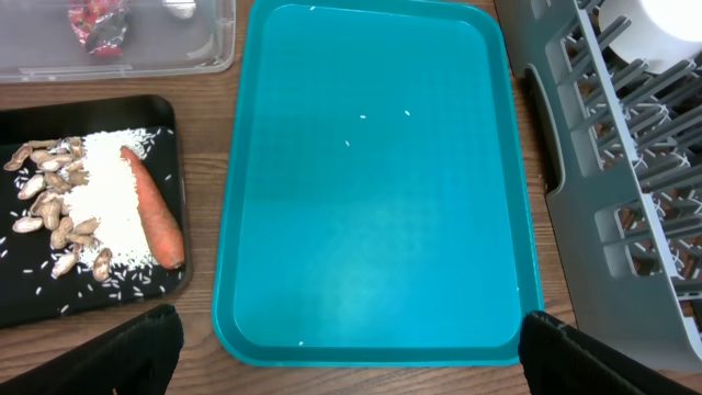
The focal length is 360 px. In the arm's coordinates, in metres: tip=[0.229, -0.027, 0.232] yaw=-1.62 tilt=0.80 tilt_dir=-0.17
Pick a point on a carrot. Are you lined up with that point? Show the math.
Carrot: at (161, 230)
Where the gripper would land if it went straight down: (316, 322)
Gap right in the picture ≈ -0.136 m
Gap up in the picture ≈ 0.072 m
Picture right, in the arm's axes = (cos(yaw), sin(yaw)) = (cos(-1.62), sin(-1.62)) = (-0.049, -0.999)
Picture up, in the arm's axes = (-sin(yaw), cos(yaw)) = (0.999, -0.049)
Move = gap right × picture right + gap up × picture up = -0.136 × (-0.049, -0.999) + 0.072 × (0.999, -0.049) = (0.079, 0.132) m
New position = tip + move = (0.229, -0.027) + (0.079, 0.132) = (0.308, 0.105) m
Length of the move = √(0.079² + 0.132²) = 0.154 m
Lined up (within 0.02 m)? 0.154 ≥ 0.02, so no
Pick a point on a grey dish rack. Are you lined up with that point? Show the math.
Grey dish rack: at (620, 113)
Where the gripper would land if it went straight down: (316, 322)
Gap right in the picture ≈ 0.253 m
Gap up in the picture ≈ 0.175 m
Picture right, in the arm's axes = (cos(yaw), sin(yaw)) = (cos(-1.62), sin(-1.62)) = (-0.049, -0.999)
Picture up, in the arm's axes = (-sin(yaw), cos(yaw)) = (0.999, -0.049)
Move = gap right × picture right + gap up × picture up = 0.253 × (-0.049, -0.999) + 0.175 × (0.999, -0.049) = (0.162, -0.261) m
New position = tip + move = (0.229, -0.027) + (0.162, -0.261) = (0.391, -0.288) m
Length of the move = √(0.162² + (-0.261)²) = 0.307 m
Lined up (within 0.02 m)? 0.307 ≥ 0.02, so no
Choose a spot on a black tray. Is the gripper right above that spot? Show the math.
Black tray: at (49, 122)
Where the gripper would land if it went straight down: (316, 322)
Gap right in the picture ≈ -0.254 m
Gap up in the picture ≈ 0.171 m
Picture right, in the arm's axes = (cos(yaw), sin(yaw)) = (cos(-1.62), sin(-1.62)) = (-0.049, -0.999)
Picture up, in the arm's axes = (-sin(yaw), cos(yaw)) = (0.999, -0.049)
Move = gap right × picture right + gap up × picture up = -0.254 × (-0.049, -0.999) + 0.171 × (0.999, -0.049) = (0.183, 0.245) m
New position = tip + move = (0.229, -0.027) + (0.183, 0.245) = (0.412, 0.218) m
Length of the move = √(0.183² + 0.245²) = 0.306 m
Lined up (within 0.02 m)? 0.306 ≥ 0.02, so no
